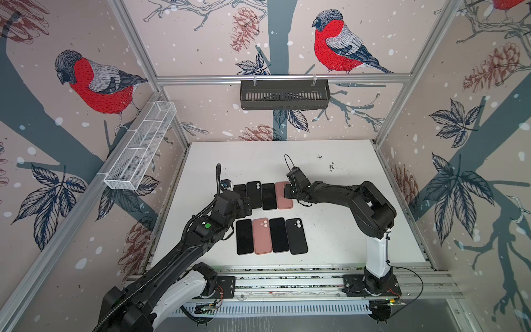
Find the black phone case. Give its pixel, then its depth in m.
(296, 238), 0.863 m
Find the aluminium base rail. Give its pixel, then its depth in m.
(420, 281), 0.672 m
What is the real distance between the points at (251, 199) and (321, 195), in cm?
40.4
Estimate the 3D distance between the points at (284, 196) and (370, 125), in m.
0.723
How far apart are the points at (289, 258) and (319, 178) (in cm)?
43.5
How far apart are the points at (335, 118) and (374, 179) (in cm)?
40.6
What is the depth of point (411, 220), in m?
0.974
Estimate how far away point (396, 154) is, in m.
1.115
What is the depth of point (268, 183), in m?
1.048
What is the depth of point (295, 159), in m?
1.170
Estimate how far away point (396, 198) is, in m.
1.012
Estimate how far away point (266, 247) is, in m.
0.836
